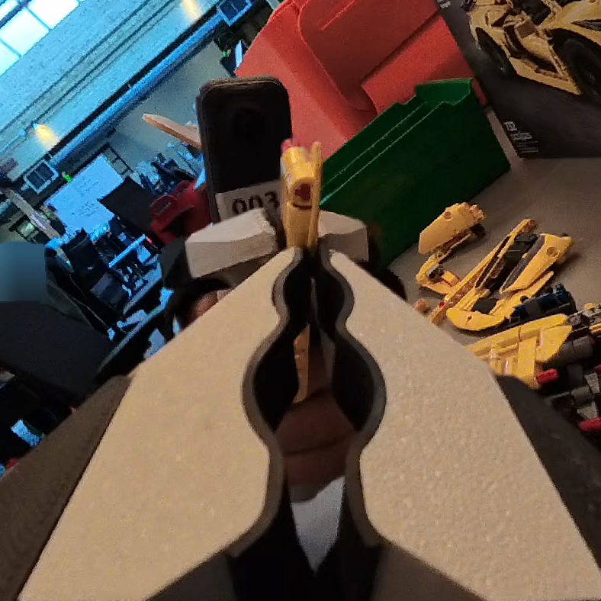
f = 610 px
How far is the green bin @ (x=416, y=158) from the red container @ (x=351, y=35)? Answer in a sentence.
=> I get 25.9 cm.
How far is point (x=543, y=373) from point (x=438, y=577)? Answer in a sentence.
=> I get 20.5 cm.
How far is point (x=448, y=107) from point (x=331, y=442)? Answer in a sentence.
=> I get 45.1 cm.
How far is point (x=356, y=272) from point (x=204, y=115)? Answer in a sentence.
=> I get 20.2 cm.
From this vantage point, how far off is the green bin @ (x=416, y=158)? Tell me briefly.
=> 62.2 cm or so.
Work out how far the red container @ (x=351, y=35) is from the camera's viewpoint. Tell me briefly.
=> Roughly 78.9 cm.
